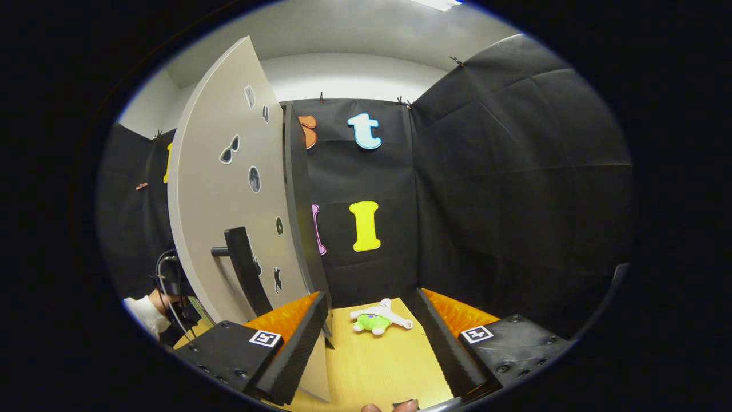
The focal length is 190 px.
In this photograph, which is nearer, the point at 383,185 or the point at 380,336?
the point at 380,336

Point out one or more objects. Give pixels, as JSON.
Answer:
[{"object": "open grey cabinet door", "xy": [223, 229]}]

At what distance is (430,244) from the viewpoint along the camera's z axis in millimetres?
623

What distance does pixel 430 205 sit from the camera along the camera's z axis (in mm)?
624

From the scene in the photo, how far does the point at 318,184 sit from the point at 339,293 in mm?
451

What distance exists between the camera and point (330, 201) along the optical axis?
0.602 m

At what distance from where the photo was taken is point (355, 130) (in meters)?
0.610

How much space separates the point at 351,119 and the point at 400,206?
414 millimetres

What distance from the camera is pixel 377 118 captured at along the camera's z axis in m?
0.636

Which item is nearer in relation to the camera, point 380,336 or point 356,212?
point 380,336

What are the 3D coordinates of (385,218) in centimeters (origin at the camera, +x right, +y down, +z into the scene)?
(6.4, 3.1, 65.2)

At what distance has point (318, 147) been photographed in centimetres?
58.7

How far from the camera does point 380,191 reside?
644 mm

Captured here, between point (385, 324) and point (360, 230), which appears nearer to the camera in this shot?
point (385, 324)

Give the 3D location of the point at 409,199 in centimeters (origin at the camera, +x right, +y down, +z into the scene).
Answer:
(15.6, -4.7, 67.3)

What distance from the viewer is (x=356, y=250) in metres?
0.627

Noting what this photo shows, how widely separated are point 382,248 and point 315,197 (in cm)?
31.2

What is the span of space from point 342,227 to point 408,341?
1.459 ft
